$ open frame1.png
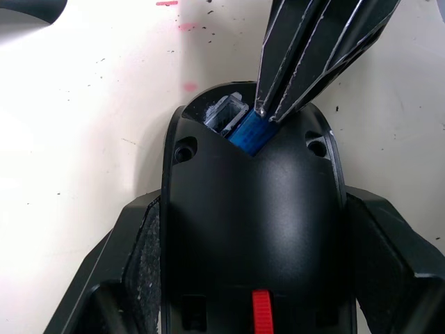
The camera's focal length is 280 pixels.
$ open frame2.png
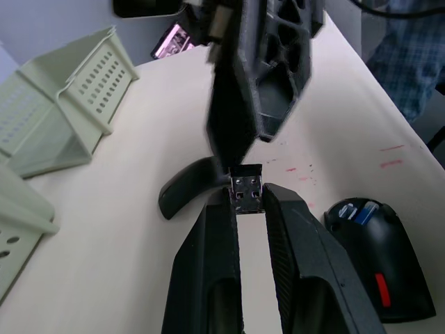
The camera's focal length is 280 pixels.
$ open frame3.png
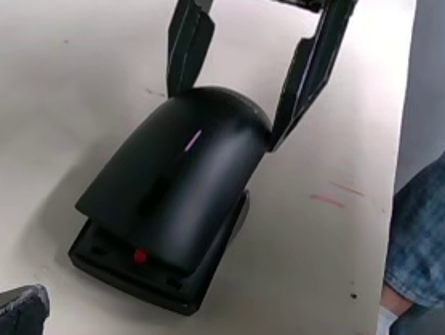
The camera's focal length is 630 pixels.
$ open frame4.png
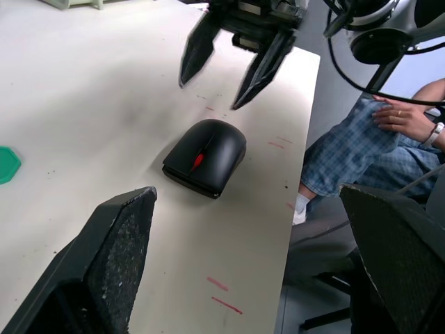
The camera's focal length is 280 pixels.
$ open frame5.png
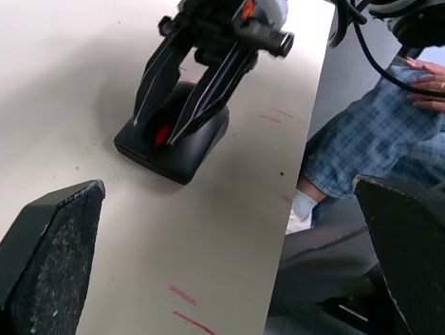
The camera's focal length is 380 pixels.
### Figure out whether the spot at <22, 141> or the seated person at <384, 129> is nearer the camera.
The spot at <22, 141> is in front.

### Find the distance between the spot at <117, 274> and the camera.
Roughly 0.185 m from the viewpoint.

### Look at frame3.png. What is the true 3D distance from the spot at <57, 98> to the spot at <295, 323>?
About 0.184 m, straight-line.

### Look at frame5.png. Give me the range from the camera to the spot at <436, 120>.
The spot at <436, 120> sits about 0.857 m away.

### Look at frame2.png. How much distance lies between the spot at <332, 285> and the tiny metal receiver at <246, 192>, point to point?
~0.050 m

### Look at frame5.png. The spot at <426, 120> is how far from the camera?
The spot at <426, 120> sits about 0.855 m away.

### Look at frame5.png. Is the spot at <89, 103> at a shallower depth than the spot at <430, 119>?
Yep.

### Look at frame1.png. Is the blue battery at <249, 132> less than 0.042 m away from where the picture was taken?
Nope.

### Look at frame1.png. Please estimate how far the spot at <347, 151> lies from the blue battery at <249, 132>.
That's roughly 0.051 m.

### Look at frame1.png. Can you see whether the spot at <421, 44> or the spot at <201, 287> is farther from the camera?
The spot at <421, 44> is farther.

